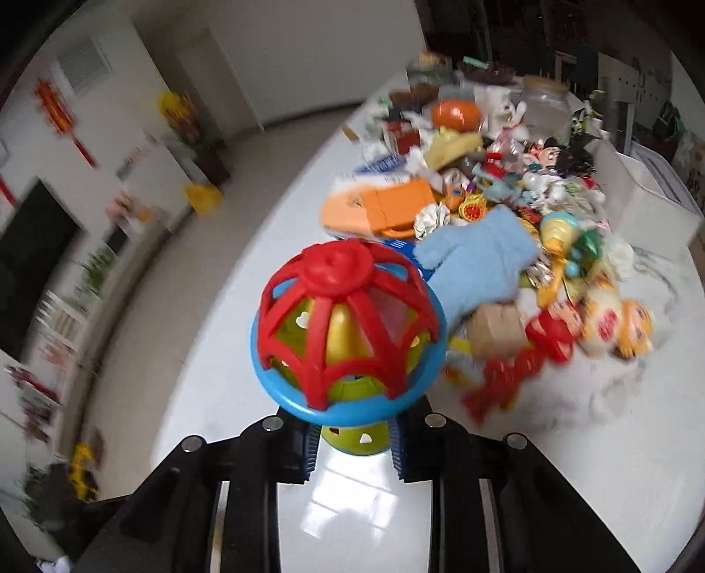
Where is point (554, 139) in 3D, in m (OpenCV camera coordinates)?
(0.355, -0.296, 0.315)

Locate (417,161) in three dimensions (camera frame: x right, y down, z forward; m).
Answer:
(0.080, -0.185, 0.307)

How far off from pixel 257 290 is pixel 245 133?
4.116 metres

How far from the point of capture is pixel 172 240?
214.2 cm

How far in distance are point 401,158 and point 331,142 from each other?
26.0cm

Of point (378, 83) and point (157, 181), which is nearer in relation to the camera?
point (157, 181)

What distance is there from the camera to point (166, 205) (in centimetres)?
195.0

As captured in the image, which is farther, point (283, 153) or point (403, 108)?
point (283, 153)

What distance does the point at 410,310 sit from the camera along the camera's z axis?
0.253 ft

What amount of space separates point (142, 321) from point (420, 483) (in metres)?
2.278

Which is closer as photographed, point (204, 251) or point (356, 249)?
point (356, 249)

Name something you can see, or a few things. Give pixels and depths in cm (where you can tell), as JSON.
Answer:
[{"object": "glass jar", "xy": [544, 110]}, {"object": "light blue mitten", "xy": [475, 260], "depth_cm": 20.9}, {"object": "colourful toy rattle", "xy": [348, 325], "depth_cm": 6.7}, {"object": "orange box", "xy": [395, 204], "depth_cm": 28.6}]

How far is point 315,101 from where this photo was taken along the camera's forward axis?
103.94 inches

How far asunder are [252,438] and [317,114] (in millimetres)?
3800

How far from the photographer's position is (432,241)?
0.748 ft

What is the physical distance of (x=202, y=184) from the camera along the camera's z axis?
2.220 metres

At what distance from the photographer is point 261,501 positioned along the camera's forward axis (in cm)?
4.7

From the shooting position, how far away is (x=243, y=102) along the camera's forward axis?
2.687 m
